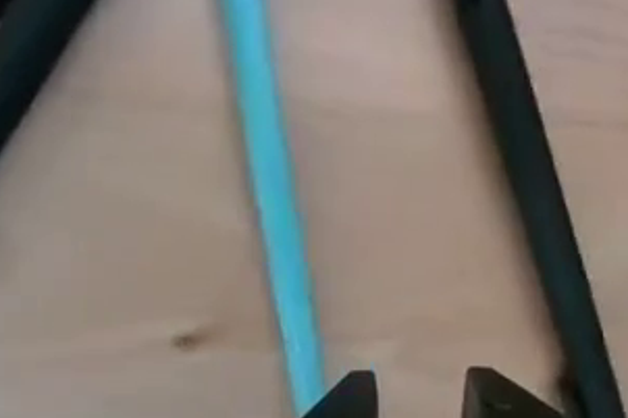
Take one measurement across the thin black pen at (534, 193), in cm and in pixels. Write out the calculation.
True size ≈ 1.0 cm
Endpoints: (511, 200), (560, 187)
Apparent size = √((560 - 511)² + (200 - 187)²) = 51 px
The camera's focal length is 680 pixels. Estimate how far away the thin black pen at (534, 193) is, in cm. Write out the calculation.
Distance = focal length × true size / apparent size = 680 × 1.0 / 51 = 13.3 cm
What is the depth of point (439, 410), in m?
0.157
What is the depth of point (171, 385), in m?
0.135
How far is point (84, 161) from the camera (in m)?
0.118
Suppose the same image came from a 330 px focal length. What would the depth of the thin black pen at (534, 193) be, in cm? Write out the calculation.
Distance = focal length × true size / apparent size = 330 × 1.0 / 51 = 6.5 cm
